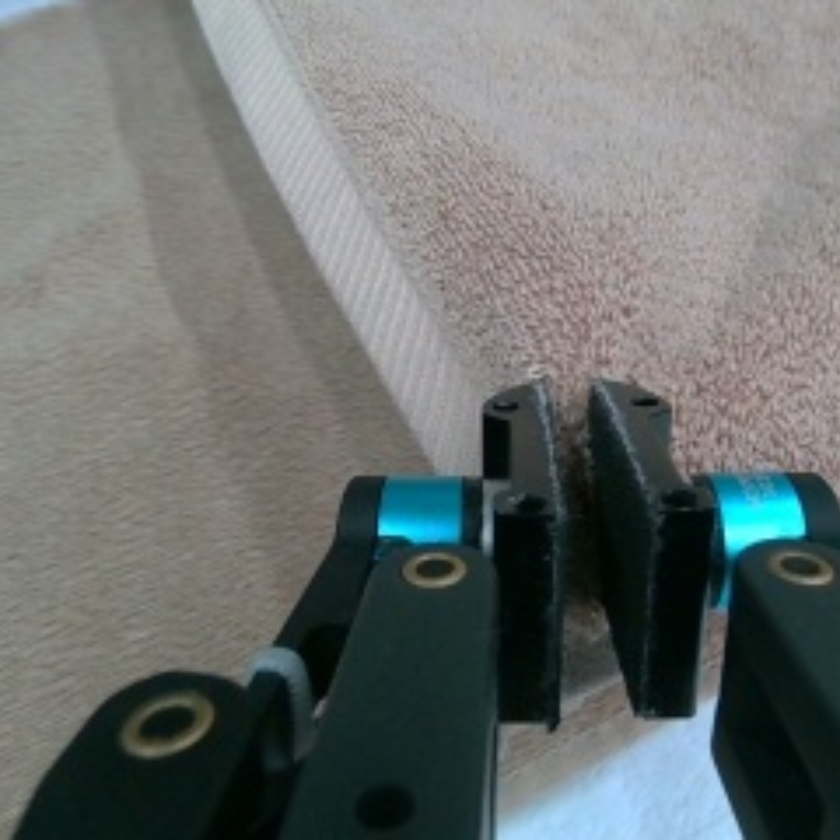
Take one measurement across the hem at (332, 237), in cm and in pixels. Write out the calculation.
Physical size ~ 1.7 cm
Edge pixels: (309, 251), (370, 216)
Size in the image = sqrt((370 - 309)**2 + (251 - 216)**2) = 70 px
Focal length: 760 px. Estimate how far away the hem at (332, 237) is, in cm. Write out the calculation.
Distance from the camera = focal length * physical size / size in the image = 760 * 1.7 / 70 = 18.5 cm
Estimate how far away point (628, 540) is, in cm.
8.8
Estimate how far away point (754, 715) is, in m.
0.07
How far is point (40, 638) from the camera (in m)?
0.17
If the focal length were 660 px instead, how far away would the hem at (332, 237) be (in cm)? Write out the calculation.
Distance from the camera = focal length * physical size / size in the image = 660 * 1.7 / 70 = 16.0 cm
